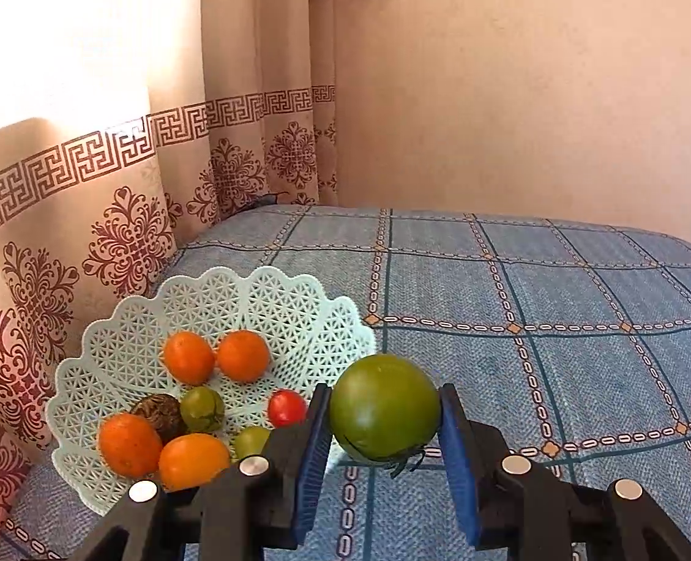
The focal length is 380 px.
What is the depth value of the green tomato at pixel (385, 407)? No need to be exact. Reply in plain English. In camera coordinates, the green tomato at pixel (385, 407) has a depth of 10 centimetres.
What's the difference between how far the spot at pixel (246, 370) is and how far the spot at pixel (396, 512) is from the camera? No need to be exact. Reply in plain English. The spot at pixel (246, 370) sits deeper in the scene than the spot at pixel (396, 512), by 7 centimetres.
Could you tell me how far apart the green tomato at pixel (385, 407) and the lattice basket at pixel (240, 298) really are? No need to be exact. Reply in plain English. The real-world distance between the green tomato at pixel (385, 407) and the lattice basket at pixel (240, 298) is approximately 22 centimetres.
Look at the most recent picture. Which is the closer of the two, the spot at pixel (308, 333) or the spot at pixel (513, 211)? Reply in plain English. Between the spot at pixel (308, 333) and the spot at pixel (513, 211), the one that comes first in depth is the spot at pixel (308, 333).
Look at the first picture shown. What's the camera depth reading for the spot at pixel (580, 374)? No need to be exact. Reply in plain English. The distance from the camera to the spot at pixel (580, 374) is 25 centimetres.
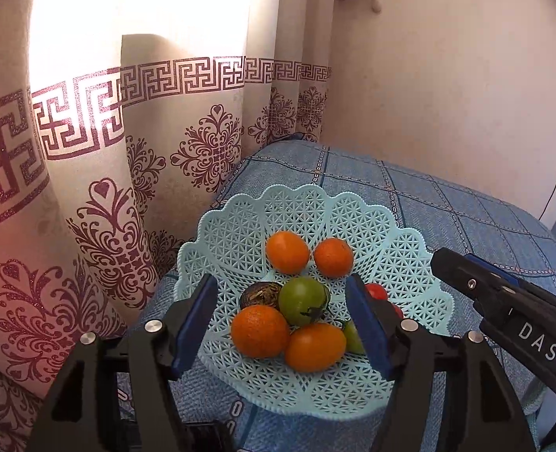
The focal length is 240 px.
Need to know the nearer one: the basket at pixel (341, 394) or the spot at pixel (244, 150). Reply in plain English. Looking at the basket at pixel (341, 394) and the spot at pixel (244, 150), what sits nearer the lens is the basket at pixel (341, 394).
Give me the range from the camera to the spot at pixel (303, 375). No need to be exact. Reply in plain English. Seen from the camera, the spot at pixel (303, 375) lies at a depth of 15 centimetres.
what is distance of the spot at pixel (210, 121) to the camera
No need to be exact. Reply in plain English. The camera is separated from the spot at pixel (210, 121) by 30 centimetres.
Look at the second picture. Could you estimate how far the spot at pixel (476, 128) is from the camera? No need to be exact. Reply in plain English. Looking through the camera, the spot at pixel (476, 128) is about 79 centimetres away.
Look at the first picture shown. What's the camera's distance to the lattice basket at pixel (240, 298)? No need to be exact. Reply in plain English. Looking through the camera, the lattice basket at pixel (240, 298) is about 30 centimetres away.
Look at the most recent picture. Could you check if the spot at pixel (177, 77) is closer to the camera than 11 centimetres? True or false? False
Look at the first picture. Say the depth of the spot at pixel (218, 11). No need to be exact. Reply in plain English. The spot at pixel (218, 11) has a depth from the camera of 44 centimetres.
